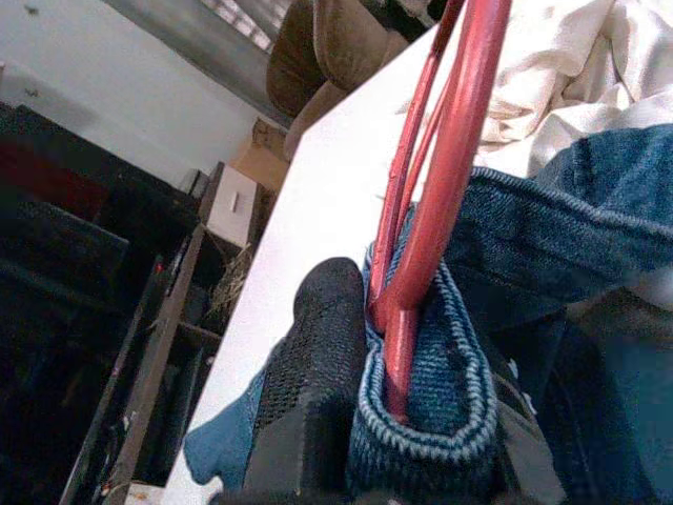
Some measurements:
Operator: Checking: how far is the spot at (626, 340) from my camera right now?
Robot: approximately 15.7 cm
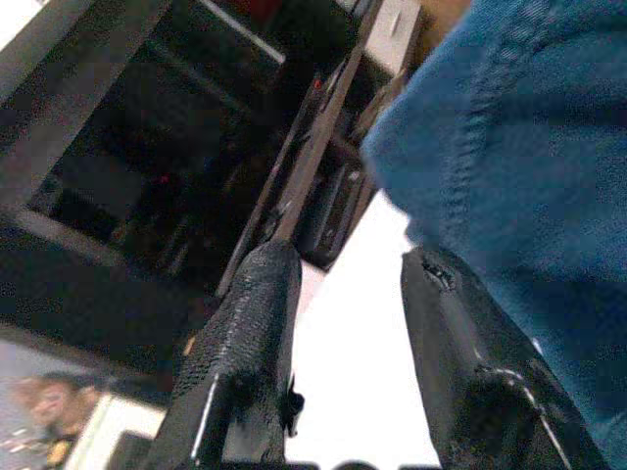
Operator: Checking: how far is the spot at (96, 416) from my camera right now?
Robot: approximately 92.6 cm
